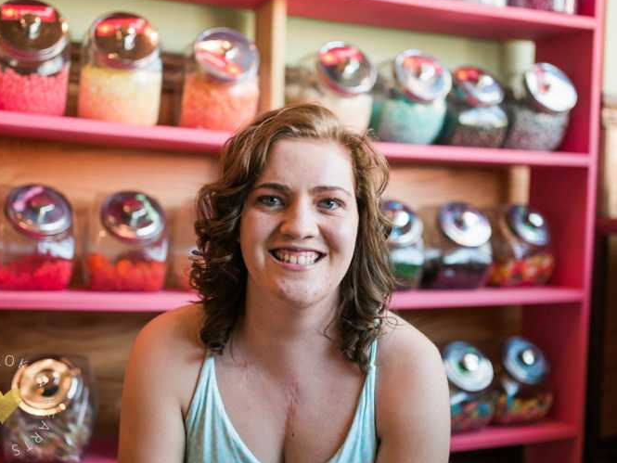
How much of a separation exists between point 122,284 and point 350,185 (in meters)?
0.87

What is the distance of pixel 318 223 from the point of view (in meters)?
1.12

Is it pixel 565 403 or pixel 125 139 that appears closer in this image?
pixel 125 139

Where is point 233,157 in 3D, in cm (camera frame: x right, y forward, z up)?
(-11, 117, 11)

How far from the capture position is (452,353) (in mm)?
2163

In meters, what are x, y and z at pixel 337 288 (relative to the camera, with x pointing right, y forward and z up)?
(0.04, 1.25, -0.09)

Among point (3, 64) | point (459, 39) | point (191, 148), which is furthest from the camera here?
point (459, 39)

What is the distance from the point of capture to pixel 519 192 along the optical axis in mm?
2593

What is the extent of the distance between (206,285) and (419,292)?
97cm

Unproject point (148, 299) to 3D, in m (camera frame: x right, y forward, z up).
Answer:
(-0.36, 1.85, -0.15)

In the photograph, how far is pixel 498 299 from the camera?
2170 mm

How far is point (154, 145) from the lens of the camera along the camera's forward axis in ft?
6.75

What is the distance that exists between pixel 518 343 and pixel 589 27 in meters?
0.90

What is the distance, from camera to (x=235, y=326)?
127 cm

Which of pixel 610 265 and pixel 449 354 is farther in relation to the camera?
pixel 610 265

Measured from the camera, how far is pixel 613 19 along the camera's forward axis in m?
2.66

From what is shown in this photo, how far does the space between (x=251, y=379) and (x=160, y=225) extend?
736 millimetres

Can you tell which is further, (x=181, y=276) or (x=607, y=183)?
(x=607, y=183)

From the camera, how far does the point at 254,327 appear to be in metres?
1.24

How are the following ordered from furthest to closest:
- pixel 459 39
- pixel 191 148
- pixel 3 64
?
pixel 459 39 > pixel 191 148 > pixel 3 64

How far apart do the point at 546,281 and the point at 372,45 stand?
2.83 feet

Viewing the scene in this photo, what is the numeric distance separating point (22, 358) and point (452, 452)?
121cm

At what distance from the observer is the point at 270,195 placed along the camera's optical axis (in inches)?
44.9
